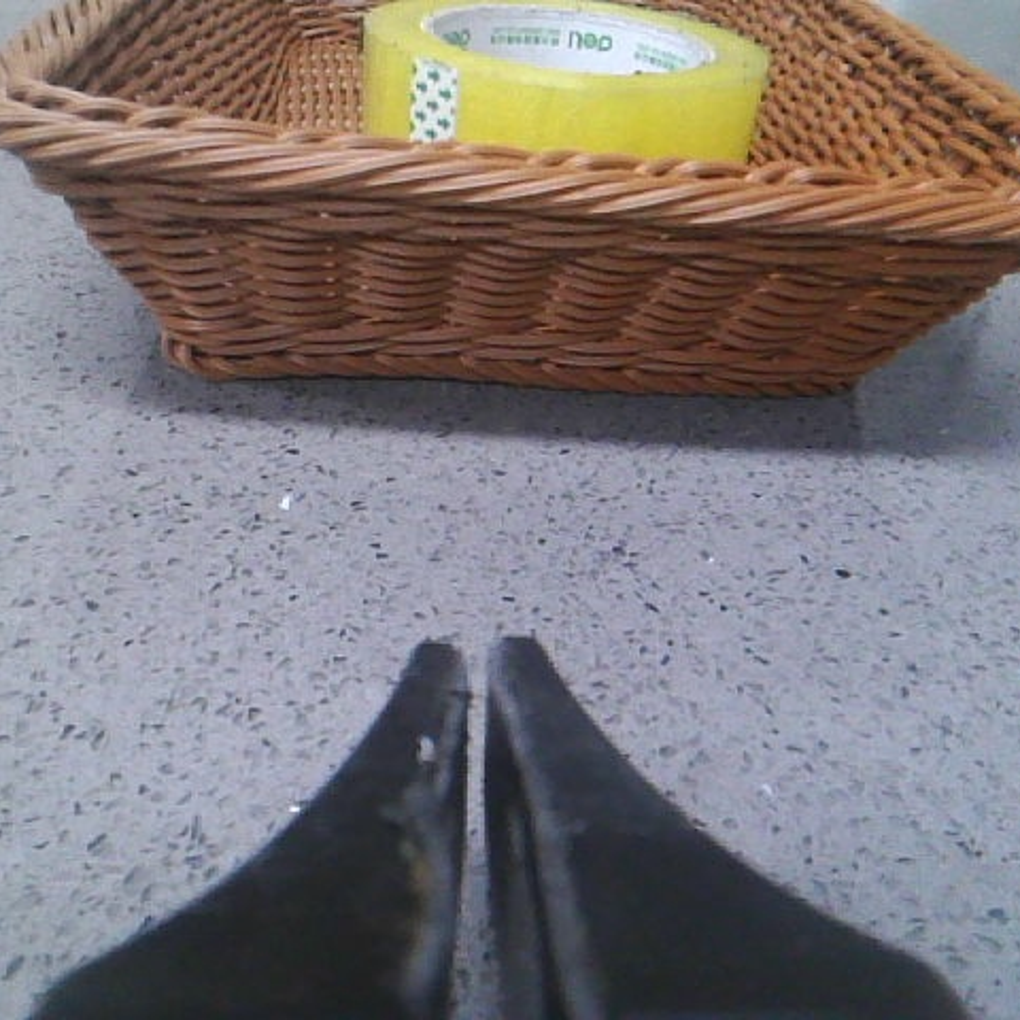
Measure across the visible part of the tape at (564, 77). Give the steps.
Real span ≈ 10.6 cm
Edges: (364, 64), (762, 88)
Apparent span = √((762 − 364)² + (88 − 64)²) = 399 px
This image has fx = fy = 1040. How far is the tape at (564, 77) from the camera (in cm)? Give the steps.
Distance from the camera = focal length × real span / apparent span = 1040 × 10.6 / 399 = 27.6 cm
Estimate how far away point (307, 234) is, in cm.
21.2
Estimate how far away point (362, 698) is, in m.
0.176
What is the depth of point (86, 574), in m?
0.195
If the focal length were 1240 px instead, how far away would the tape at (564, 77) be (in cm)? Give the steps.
Distance from the camera = focal length × real span / apparent span = 1240 × 10.6 / 399 = 32.9 cm
